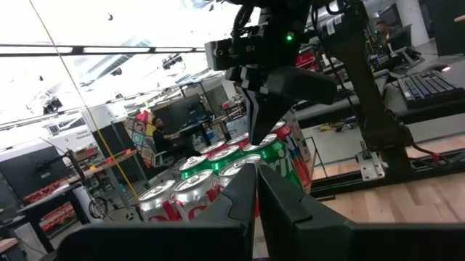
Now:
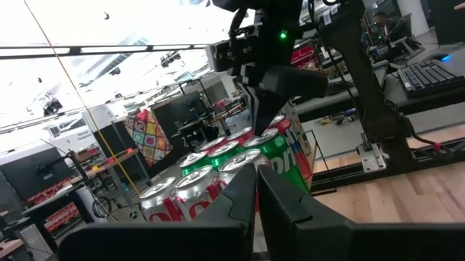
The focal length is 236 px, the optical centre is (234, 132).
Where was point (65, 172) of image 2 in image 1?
[62, 172]
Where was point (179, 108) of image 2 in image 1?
[179, 110]
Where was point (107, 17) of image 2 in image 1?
[110, 18]
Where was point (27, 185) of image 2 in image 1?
[23, 184]
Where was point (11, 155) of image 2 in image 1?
[10, 152]
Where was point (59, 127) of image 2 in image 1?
[59, 125]
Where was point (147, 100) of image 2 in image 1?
[147, 101]
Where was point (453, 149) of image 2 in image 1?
[452, 160]
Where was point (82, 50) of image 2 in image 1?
[85, 50]
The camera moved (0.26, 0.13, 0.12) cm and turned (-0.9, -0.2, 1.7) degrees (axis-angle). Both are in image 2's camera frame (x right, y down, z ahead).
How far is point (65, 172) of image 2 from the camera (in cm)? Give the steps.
Same point in image 1: (62, 172)
Lens distortion: small
With the camera's turn undone = (62, 172) rotated by (0.9, 0.2, -1.7) degrees = (65, 173)
Parallax in y = 173 - 172 = 1 px, too small to triangulate
Estimated depth ≈ 275.7 cm
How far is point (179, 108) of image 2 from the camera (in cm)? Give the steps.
Same point in image 1: (179, 110)
Lens distortion: small
With the camera's turn undone = (179, 110) rotated by (0.9, 0.2, -1.7) degrees = (179, 108)
Parallax in x = 179 - 179 = 0 px, too small to triangulate
Estimated depth ≈ 407.2 cm
